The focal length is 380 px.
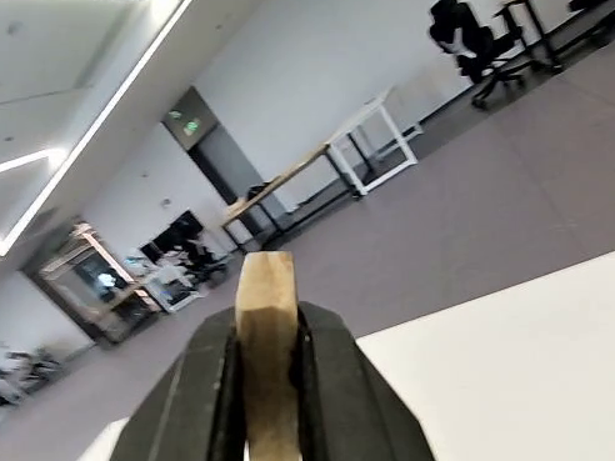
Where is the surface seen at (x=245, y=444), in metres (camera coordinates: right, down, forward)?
(-0.014, 0.047, 0.078)

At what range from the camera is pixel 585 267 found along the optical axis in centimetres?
36.1

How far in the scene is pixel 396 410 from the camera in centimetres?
6.2

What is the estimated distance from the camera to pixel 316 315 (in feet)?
0.284

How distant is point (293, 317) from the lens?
77 millimetres

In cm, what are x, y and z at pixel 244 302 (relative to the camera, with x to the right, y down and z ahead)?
(-1.4, 1.6, 7.9)

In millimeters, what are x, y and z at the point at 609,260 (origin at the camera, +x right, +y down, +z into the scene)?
(265, 28, 351)

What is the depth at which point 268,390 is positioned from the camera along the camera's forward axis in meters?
0.078

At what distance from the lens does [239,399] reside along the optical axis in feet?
0.241

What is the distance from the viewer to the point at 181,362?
0.071 meters

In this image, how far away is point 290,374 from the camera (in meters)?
0.078

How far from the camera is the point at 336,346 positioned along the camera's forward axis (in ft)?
0.245
